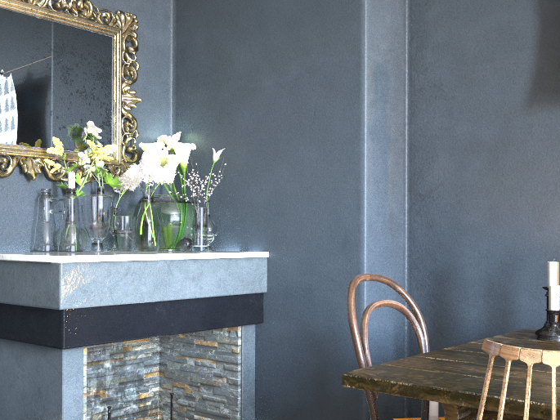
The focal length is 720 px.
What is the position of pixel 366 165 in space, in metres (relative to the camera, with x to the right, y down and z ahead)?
(0.33, -0.17, 2.75)

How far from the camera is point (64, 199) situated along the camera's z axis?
2.82 metres

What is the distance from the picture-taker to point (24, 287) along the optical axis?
2.44m

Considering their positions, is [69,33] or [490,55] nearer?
[490,55]

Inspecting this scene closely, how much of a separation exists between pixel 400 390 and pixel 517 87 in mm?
1552

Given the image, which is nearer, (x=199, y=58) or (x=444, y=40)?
(x=444, y=40)

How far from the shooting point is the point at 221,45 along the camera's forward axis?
3269 mm

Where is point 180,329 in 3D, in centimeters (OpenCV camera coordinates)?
(-37, 45, 270)

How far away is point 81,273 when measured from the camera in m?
2.36

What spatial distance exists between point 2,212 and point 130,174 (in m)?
0.55

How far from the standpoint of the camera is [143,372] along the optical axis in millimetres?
3246

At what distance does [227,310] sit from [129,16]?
1.39 m

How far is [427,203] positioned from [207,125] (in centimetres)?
107

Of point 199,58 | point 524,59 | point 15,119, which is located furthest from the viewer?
point 199,58

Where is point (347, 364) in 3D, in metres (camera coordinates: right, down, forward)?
(0.26, 0.60, 2.77)

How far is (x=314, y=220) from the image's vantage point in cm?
289

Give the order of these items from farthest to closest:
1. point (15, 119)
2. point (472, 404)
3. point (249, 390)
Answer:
point (249, 390), point (15, 119), point (472, 404)

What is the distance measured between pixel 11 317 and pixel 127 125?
1.04m

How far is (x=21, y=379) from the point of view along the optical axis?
2.52 meters

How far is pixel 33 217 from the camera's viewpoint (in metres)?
2.91

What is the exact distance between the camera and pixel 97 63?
3132 millimetres

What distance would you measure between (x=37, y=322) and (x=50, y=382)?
0.67ft

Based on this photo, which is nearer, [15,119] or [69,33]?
[15,119]
